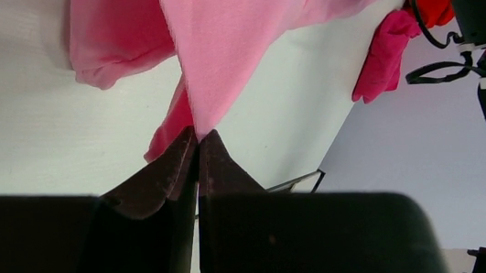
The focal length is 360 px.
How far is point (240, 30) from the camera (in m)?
0.186
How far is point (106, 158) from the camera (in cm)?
26.9
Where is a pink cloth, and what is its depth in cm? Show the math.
Position in the image: (381, 68)
Endpoints: (367, 102), (407, 11)
Size in the image = sqrt((407 - 367)**2 + (102 - 11)**2) = 99 px
Actual size ~ 19.3 cm
Distance from the camera = focal length * actual size / size in the image = 360 * 19.3 / 99 = 70.2 cm
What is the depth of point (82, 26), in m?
0.186
